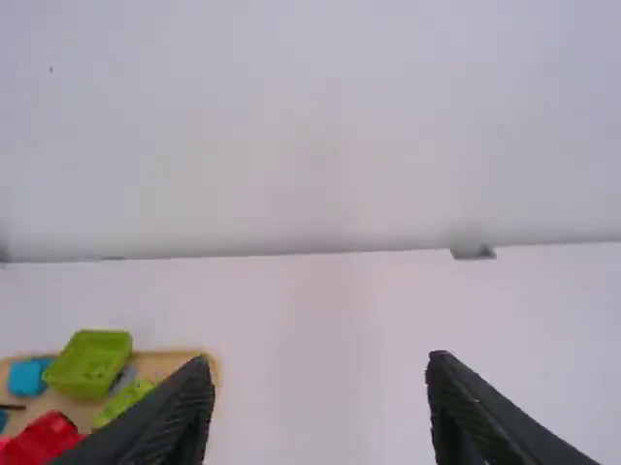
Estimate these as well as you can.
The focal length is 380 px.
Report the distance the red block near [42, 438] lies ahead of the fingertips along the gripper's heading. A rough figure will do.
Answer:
roughly 0.15 metres
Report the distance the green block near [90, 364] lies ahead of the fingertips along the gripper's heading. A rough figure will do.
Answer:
roughly 0.23 metres
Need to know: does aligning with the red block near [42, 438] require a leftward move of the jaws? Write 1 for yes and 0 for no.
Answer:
1
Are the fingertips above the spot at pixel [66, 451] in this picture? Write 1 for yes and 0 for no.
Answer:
1
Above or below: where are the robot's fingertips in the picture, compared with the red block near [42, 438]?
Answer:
above
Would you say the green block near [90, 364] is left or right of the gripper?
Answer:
left
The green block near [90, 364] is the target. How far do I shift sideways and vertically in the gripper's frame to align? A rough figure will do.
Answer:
left 0.24 metres / down 0.22 metres
